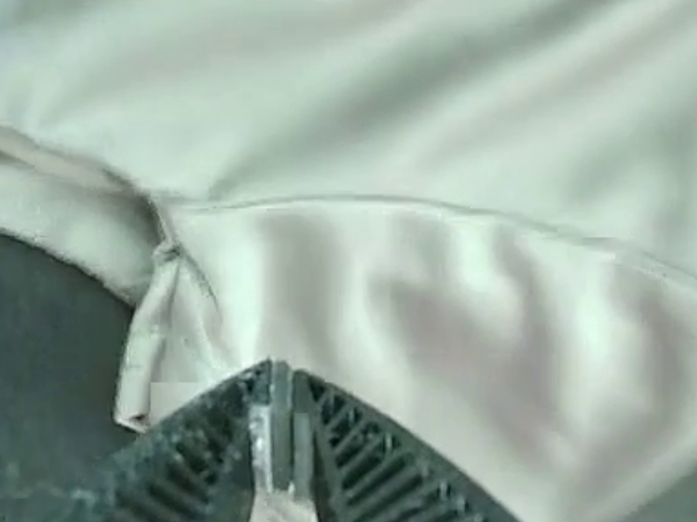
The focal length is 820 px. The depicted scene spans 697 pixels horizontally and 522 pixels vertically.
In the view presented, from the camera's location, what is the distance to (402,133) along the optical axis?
168 millimetres

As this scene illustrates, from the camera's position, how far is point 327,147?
0.552 ft

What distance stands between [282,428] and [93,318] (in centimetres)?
9.1

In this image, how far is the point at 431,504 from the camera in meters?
0.093

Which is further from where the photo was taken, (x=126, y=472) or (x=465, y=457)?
(x=465, y=457)

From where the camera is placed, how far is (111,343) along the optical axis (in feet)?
0.627

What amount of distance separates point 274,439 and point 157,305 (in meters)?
0.066

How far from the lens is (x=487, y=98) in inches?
6.65

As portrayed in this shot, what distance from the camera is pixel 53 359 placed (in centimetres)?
19.6

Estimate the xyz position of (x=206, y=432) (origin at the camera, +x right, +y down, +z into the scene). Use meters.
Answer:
(-0.018, 0.022, 0.105)

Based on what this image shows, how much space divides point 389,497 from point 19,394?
5.29 inches

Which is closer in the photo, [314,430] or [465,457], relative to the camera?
[314,430]

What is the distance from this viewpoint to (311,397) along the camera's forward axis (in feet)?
0.374

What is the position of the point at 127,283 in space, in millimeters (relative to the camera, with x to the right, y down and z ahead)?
(-47, 5, 172)

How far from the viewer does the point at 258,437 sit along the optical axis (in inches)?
4.36

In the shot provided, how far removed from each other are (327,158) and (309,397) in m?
0.067
